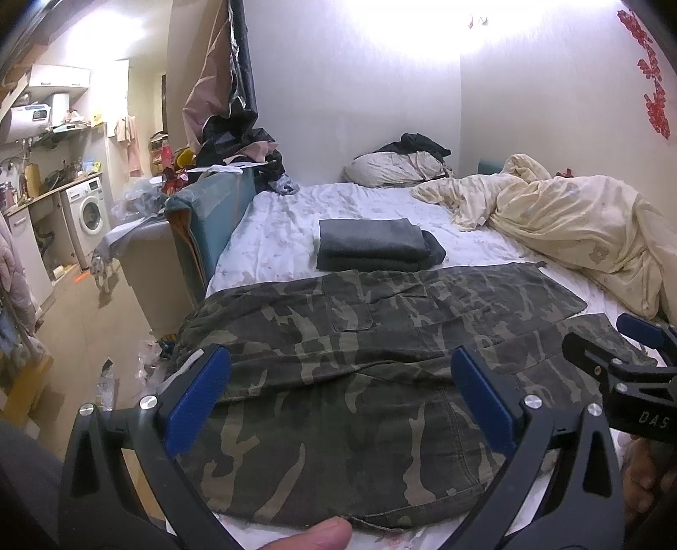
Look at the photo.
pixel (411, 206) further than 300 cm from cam no
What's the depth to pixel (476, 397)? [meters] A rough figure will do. Looks like 0.08 m.
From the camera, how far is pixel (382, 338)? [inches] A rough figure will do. 17 in.
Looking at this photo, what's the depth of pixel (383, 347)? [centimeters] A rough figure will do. I'd estimate 41 cm.
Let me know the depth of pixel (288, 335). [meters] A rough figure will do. The depth is 0.44 m.
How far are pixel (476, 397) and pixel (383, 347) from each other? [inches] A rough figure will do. About 13 in.
